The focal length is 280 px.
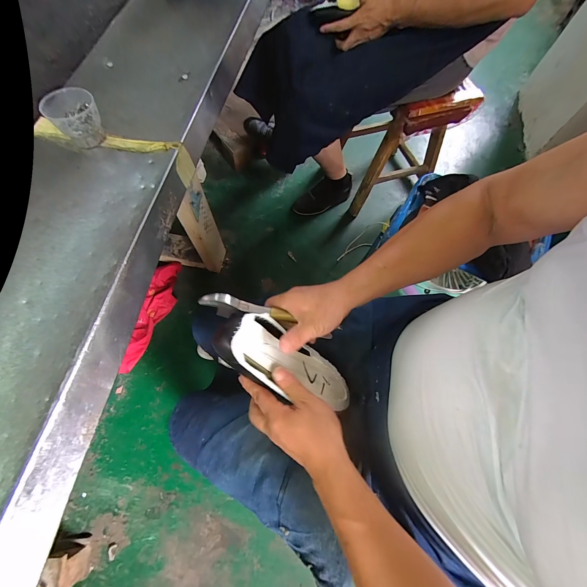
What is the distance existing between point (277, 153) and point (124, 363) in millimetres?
886

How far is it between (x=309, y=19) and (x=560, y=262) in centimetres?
84.5

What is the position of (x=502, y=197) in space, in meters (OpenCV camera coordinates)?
(0.231, -0.106, 0.312)

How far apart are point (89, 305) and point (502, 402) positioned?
1.389ft

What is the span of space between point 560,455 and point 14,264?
0.54 metres

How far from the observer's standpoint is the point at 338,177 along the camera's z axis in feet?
3.62

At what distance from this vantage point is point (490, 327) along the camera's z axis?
0.27 metres

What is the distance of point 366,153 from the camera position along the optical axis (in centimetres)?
129.7

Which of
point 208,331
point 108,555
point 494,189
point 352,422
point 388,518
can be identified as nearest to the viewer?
point 388,518

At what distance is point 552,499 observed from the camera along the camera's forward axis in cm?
17.9

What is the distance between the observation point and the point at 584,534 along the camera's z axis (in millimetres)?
160

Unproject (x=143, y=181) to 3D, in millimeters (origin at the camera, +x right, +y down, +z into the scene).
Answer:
(-206, -153, 379)

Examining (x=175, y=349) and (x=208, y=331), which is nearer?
(x=208, y=331)

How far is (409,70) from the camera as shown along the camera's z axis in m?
0.74

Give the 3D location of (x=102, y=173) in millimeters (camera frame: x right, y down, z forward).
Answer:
(-264, -166, 383)

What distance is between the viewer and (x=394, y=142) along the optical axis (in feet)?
3.00

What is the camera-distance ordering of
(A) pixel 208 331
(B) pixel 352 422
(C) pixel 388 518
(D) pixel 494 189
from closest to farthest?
1. (C) pixel 388 518
2. (D) pixel 494 189
3. (B) pixel 352 422
4. (A) pixel 208 331

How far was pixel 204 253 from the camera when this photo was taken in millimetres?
935

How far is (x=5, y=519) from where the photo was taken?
0.24 m

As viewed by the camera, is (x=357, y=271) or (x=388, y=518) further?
(x=357, y=271)

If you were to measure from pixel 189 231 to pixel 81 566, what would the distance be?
94.6cm

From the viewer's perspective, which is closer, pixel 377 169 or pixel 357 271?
pixel 357 271

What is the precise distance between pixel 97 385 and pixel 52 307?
0.10m
